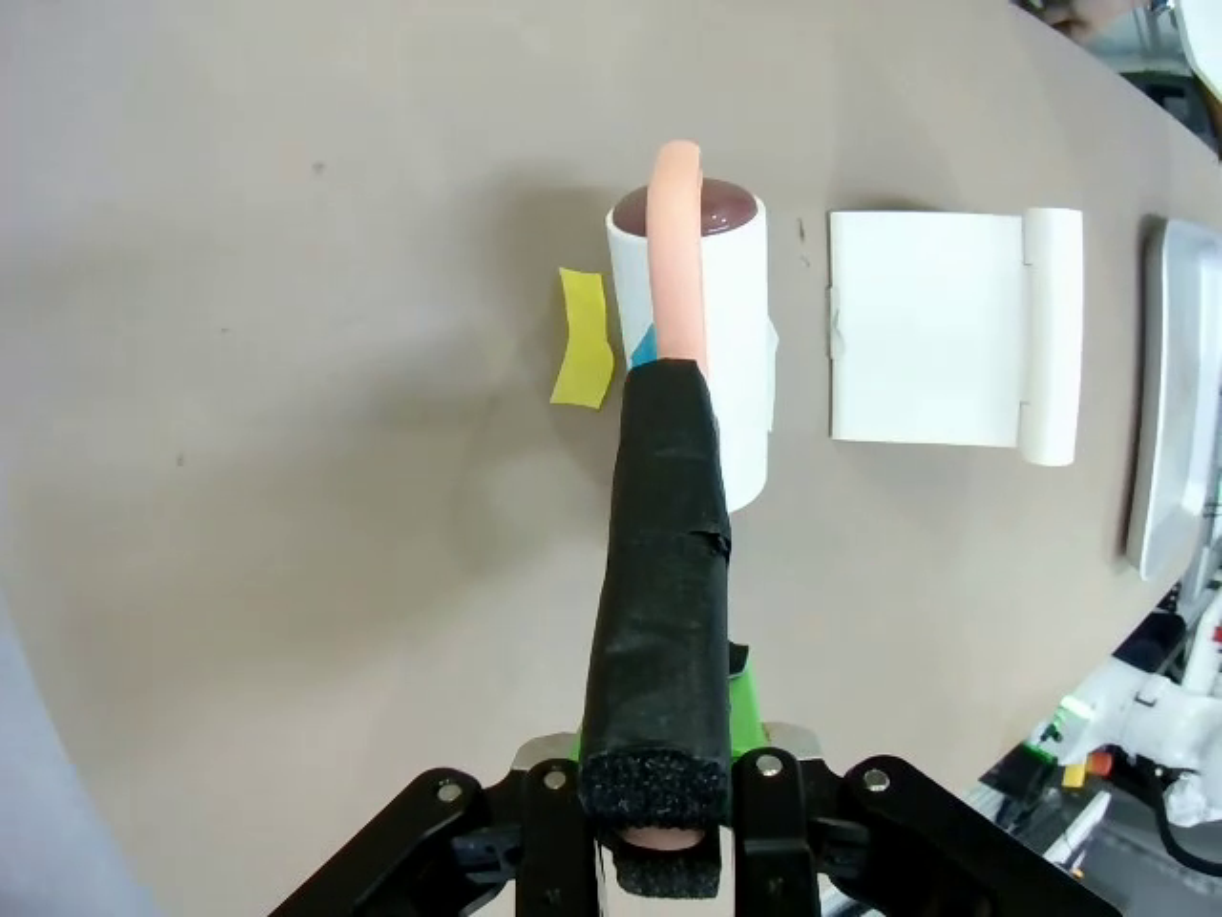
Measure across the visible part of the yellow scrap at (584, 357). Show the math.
True size ≈ 4.6 cm
Opposite edges: (581, 405), (591, 273)
Apparent size = √((591 − 581)² + (405 − 273)²) = 132 px
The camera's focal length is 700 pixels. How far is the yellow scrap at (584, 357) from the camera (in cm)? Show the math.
Depth = focal length × true size / apparent size = 700 × 4.6 / 132 = 24.4 cm
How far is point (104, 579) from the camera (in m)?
0.17
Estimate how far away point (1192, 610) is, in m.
1.45
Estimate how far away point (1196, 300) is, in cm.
57.7
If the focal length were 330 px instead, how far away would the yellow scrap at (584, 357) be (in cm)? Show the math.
Depth = focal length × true size / apparent size = 330 × 4.6 / 132 = 11.5 cm
